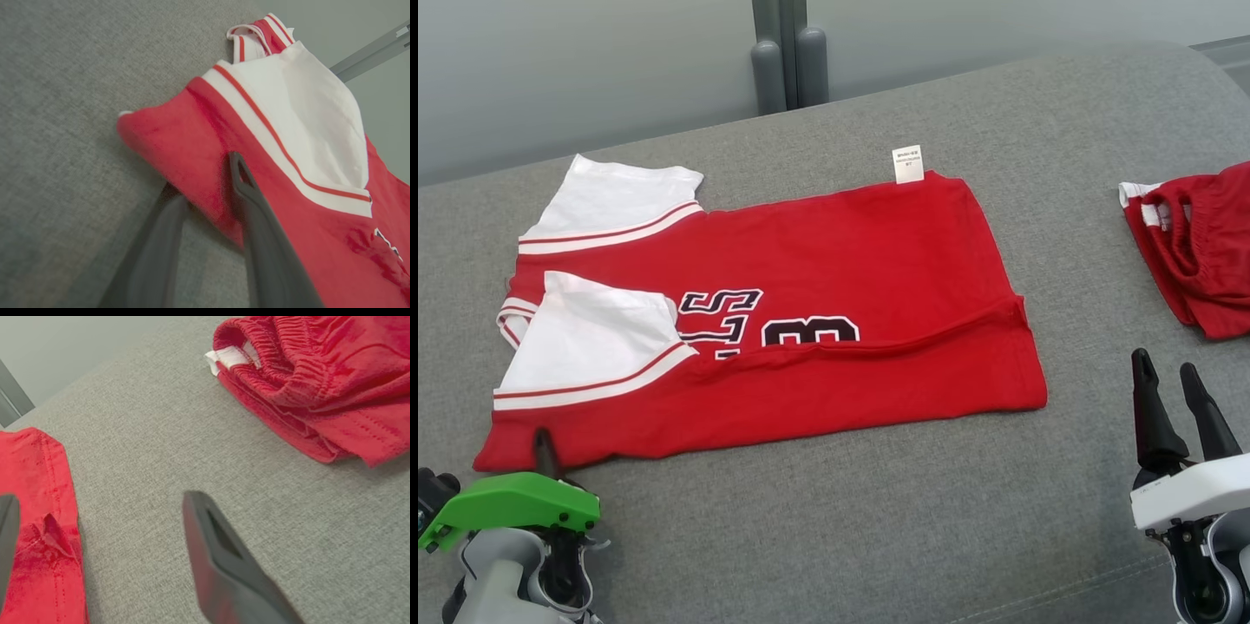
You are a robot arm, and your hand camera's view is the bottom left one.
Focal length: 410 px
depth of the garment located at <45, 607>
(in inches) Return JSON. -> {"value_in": 8.2}
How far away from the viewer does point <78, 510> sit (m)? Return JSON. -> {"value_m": 0.266}
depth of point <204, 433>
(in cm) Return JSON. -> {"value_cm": 28.1}
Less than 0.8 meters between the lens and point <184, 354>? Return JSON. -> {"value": true}
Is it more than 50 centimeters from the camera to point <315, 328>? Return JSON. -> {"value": false}
